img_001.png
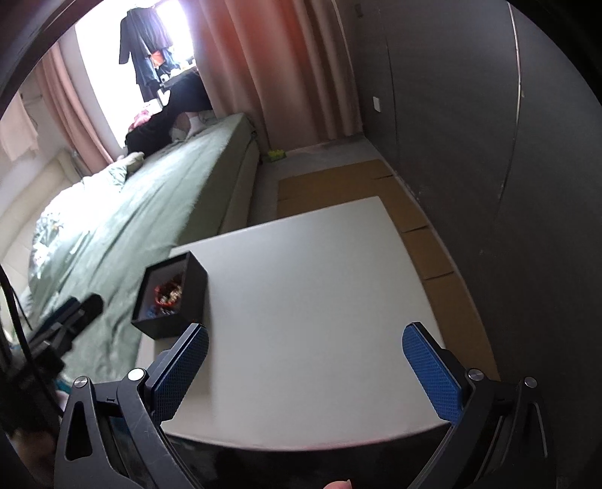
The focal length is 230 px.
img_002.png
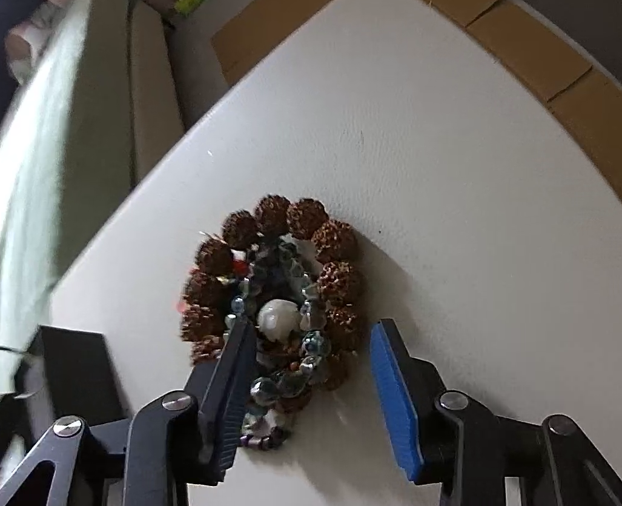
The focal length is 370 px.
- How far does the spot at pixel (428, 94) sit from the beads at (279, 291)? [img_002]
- 4.3in
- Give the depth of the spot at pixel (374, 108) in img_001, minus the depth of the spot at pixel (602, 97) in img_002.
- 27.2in
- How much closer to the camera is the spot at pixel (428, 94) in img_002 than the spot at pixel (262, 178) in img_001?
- 52.3in
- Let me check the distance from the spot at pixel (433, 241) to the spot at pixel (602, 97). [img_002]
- 22.9in
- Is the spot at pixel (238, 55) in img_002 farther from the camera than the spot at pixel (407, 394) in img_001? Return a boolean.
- True
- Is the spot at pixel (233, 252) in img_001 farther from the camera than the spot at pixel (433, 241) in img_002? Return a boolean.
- True
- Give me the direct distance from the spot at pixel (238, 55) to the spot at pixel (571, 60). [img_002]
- 34.2in
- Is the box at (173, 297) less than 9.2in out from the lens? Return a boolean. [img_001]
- False
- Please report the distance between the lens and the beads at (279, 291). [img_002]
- 6.3in
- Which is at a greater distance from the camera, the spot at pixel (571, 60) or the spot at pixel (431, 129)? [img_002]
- The spot at pixel (571, 60)
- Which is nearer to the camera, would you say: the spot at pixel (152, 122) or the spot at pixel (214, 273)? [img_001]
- The spot at pixel (214, 273)
